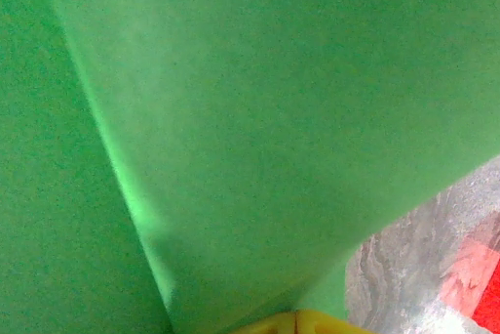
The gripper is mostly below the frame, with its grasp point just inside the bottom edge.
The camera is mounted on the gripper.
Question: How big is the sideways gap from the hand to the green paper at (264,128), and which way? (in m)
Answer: left 0.005 m

